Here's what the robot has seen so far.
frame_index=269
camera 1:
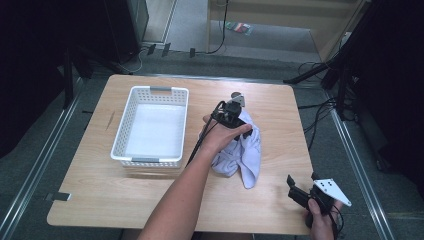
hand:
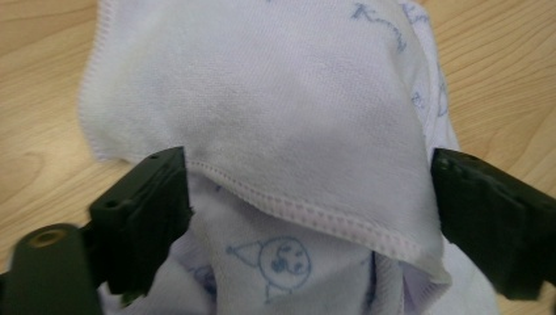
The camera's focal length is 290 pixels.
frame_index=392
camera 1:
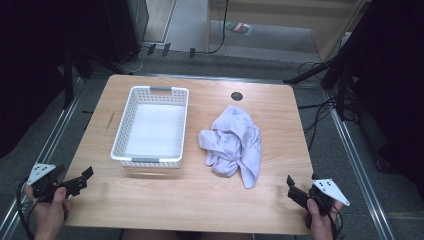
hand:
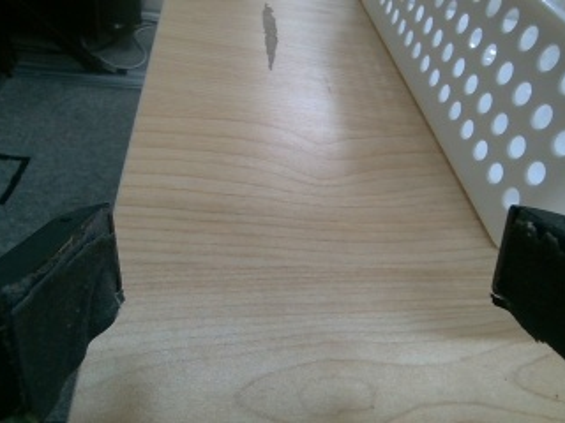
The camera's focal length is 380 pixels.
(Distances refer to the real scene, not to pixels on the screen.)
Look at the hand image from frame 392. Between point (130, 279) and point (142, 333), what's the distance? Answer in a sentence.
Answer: They're about 2.1 cm apart.
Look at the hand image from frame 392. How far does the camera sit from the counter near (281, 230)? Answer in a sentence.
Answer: That's 15.8 cm.
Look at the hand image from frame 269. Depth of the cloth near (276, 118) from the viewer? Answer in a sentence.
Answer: It's about 7.9 cm away.
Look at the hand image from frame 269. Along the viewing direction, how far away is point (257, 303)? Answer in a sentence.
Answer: I'd say 9.6 cm.
